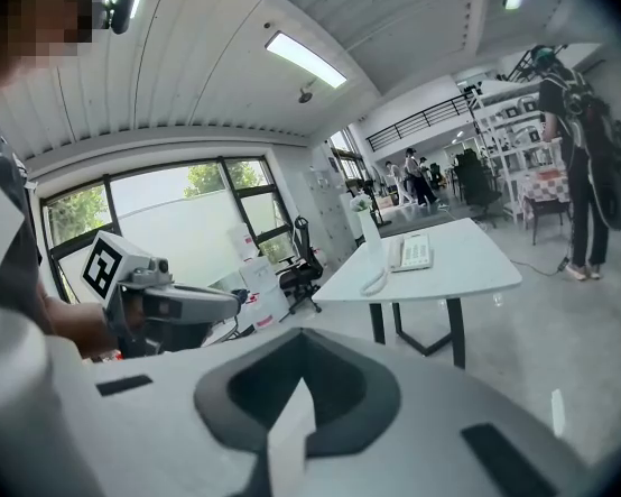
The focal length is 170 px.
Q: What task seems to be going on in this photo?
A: Someone seems to be using a hand-held gripper near a table with a phone on it.
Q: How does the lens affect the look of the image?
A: Wide-angle, with curved distortion
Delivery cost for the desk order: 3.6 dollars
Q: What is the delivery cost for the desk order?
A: 3.6 dollars
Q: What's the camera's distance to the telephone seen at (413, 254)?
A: About 0.61 meters.
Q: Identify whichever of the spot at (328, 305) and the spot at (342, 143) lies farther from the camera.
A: The spot at (342, 143).
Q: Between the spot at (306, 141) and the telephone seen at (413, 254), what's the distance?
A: About 4.02 meters.
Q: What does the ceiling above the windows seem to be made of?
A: Ribbed metal panels
